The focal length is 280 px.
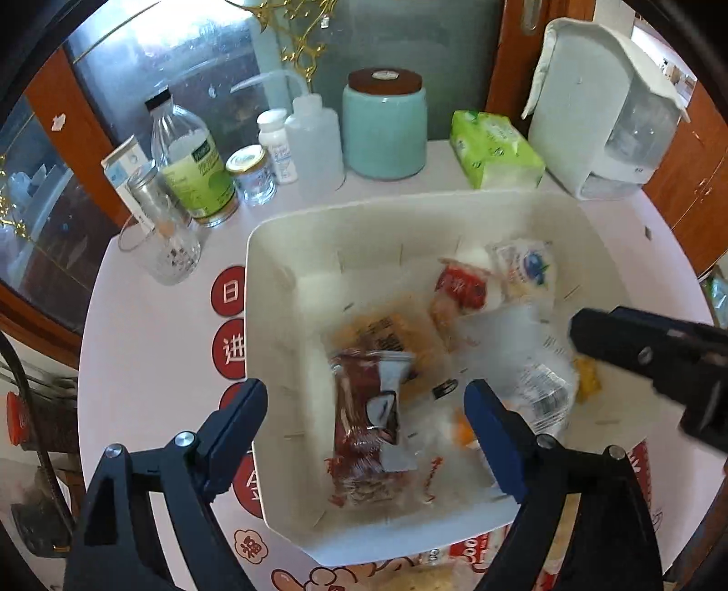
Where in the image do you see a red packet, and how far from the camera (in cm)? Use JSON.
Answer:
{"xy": [460, 287], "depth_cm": 23.8}

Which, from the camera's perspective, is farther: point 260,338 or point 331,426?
point 331,426

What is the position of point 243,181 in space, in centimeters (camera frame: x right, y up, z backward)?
(-14.9, 15.9, -30.3)

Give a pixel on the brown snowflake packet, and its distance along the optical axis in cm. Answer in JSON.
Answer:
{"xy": [369, 418], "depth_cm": 16.9}

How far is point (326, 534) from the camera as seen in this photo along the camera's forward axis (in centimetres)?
14.8

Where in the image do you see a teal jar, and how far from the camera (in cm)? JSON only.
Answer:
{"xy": [385, 132], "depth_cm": 27.5}

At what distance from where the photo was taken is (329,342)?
0.216 m

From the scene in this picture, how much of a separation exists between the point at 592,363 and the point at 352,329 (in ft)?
0.794

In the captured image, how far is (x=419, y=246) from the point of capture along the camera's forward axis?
265 millimetres

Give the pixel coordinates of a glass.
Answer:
[159, 246]

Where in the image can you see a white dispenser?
(596, 114)

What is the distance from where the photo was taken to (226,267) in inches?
11.76

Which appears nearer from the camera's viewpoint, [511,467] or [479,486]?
[511,467]

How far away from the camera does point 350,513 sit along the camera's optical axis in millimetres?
183

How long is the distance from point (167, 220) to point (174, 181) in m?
0.050

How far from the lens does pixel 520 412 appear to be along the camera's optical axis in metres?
0.186

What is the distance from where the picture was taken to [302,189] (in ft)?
1.097

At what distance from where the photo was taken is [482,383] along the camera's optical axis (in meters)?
0.103

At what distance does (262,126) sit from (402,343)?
299mm

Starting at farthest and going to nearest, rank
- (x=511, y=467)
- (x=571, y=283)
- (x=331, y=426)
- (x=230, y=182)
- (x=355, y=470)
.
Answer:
(x=230, y=182) > (x=571, y=283) > (x=331, y=426) > (x=355, y=470) > (x=511, y=467)

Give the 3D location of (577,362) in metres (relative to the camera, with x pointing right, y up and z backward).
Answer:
(0.211, -0.053, -0.211)

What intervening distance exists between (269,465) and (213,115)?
1.356 feet

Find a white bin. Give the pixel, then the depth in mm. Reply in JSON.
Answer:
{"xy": [273, 237], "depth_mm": 218}
